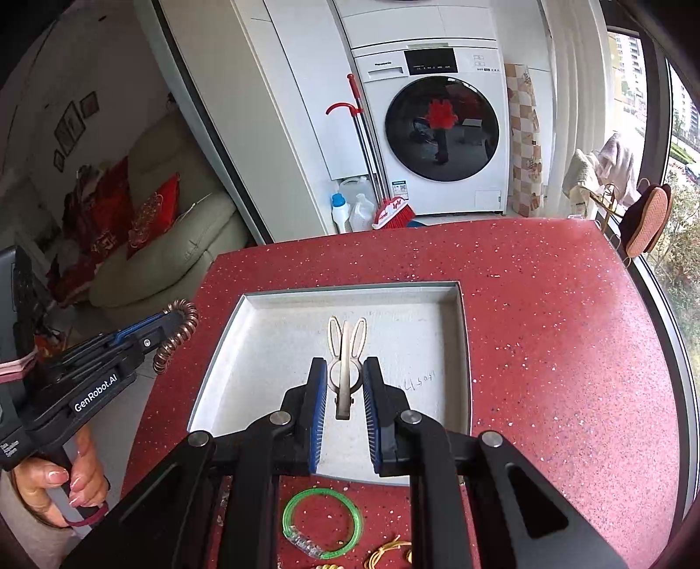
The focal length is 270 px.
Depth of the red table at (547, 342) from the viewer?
0.234 m
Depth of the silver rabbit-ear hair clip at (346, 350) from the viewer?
0.131 m
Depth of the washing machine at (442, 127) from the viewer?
0.894 m
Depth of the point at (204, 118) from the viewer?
0.745 m
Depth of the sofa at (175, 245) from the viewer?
0.846 m
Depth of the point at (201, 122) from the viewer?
0.750 m
